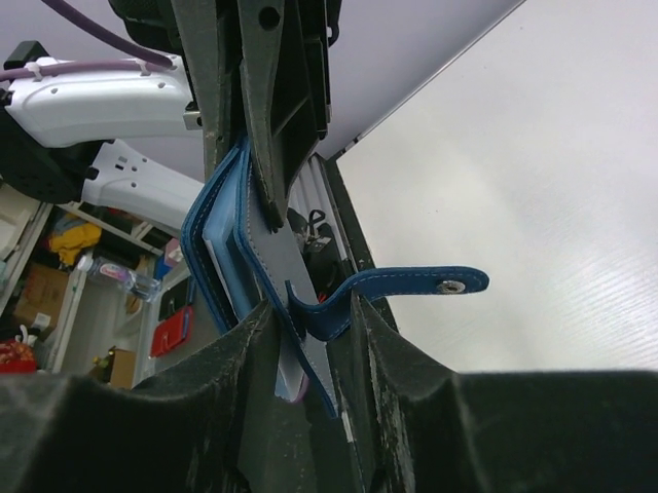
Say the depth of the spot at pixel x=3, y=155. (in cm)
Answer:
About 35.7 cm.
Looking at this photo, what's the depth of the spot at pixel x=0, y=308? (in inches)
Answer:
About 73.1 in.
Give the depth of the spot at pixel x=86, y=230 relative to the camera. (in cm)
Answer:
About 241.6 cm.
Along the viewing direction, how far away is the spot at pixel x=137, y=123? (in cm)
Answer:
About 33.6 cm.
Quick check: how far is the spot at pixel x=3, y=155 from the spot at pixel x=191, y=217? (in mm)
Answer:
About 350 mm.
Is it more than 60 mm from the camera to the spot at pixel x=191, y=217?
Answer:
Yes.
